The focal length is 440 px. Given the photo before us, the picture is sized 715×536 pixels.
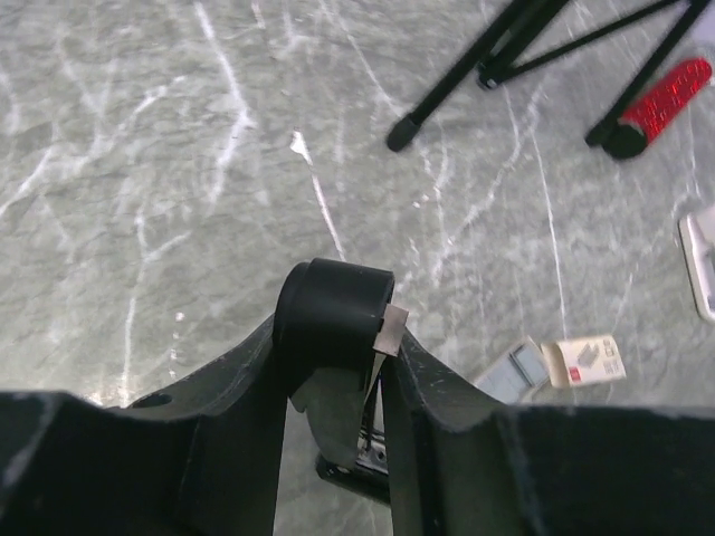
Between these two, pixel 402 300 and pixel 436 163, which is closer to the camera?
pixel 402 300

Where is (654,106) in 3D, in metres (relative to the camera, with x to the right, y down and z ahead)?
(0.282, -0.155, 0.408)

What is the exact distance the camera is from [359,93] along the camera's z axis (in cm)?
32.7

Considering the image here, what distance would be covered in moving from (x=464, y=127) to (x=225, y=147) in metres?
0.194

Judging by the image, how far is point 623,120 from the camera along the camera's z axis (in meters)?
0.395

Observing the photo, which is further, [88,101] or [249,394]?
[88,101]

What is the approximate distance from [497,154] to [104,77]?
28.6 cm

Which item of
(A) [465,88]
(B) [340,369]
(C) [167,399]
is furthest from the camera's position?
(A) [465,88]

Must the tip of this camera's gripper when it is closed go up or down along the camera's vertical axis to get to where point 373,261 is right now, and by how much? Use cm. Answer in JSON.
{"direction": "up", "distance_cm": 2.3}

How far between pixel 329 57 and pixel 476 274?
19.5 cm

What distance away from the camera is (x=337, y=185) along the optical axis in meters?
0.293

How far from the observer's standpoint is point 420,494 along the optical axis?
6.3 cm

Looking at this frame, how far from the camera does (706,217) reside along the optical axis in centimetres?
42.6

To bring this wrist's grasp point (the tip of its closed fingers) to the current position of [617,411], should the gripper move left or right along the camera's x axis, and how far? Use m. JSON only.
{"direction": "right", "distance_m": 0.026}

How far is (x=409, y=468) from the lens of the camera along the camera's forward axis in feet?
0.236

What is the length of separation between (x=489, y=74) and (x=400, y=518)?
1.195ft

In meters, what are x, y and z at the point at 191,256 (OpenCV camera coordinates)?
(-0.091, -0.008, 0.242)

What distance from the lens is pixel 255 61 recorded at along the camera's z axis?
11.86 inches

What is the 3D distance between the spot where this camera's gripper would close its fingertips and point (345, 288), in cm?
3.8

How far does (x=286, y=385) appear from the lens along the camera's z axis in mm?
127

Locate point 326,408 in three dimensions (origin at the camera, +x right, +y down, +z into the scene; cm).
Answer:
(-0.9, 4.4, 13.9)

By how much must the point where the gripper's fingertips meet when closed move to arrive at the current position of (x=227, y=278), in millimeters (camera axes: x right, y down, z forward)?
(-66, -13, 96)

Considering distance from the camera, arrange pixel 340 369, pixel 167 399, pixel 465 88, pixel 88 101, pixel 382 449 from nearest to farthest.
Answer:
pixel 167 399 < pixel 340 369 < pixel 382 449 < pixel 88 101 < pixel 465 88

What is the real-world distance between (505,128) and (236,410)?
364mm

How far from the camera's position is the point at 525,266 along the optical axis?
1.084ft

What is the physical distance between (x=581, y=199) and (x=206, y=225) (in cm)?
31.5

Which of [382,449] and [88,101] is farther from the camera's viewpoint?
[88,101]
